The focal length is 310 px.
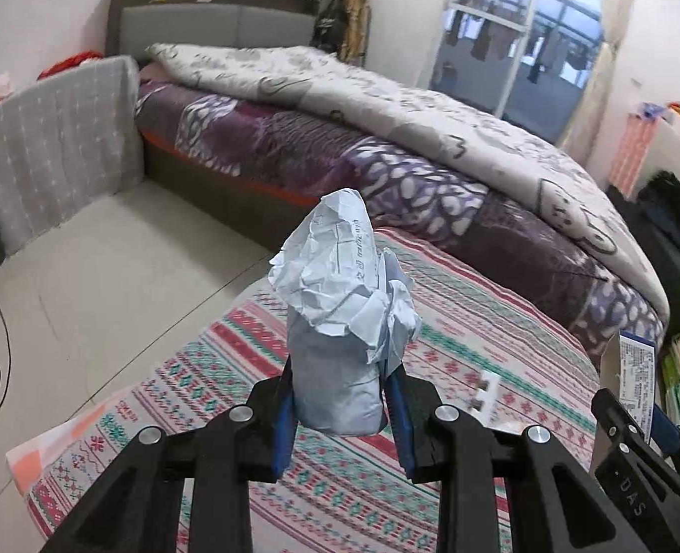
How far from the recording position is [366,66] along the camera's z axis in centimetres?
225.9

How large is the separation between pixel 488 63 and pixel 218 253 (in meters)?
2.458

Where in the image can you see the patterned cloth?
(260, 374)

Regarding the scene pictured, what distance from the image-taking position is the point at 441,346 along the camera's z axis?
351mm

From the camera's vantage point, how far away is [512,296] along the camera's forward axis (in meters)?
0.454

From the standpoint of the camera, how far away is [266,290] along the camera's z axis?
0.372 meters

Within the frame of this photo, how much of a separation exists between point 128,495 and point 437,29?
2.825 meters

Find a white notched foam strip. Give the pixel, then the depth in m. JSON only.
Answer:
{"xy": [488, 394], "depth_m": 0.298}

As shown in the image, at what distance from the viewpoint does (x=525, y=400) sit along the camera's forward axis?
0.306 m

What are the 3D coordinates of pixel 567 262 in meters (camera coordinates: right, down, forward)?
(0.400, -0.025, 0.435)

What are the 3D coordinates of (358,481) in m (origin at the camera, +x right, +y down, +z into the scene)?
(0.016, 0.182, 0.230)

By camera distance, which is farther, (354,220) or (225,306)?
(225,306)

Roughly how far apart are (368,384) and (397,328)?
0.020 m

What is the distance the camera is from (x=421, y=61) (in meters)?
2.030

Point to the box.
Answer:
(638, 374)

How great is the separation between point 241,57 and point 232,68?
0.779ft

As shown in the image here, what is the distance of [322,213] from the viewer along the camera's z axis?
4.38 inches

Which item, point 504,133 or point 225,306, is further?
point 504,133

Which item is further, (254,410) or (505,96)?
(505,96)

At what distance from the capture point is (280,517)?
193 millimetres

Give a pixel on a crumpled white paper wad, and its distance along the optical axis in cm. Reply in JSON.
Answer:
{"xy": [343, 319], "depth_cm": 8.8}
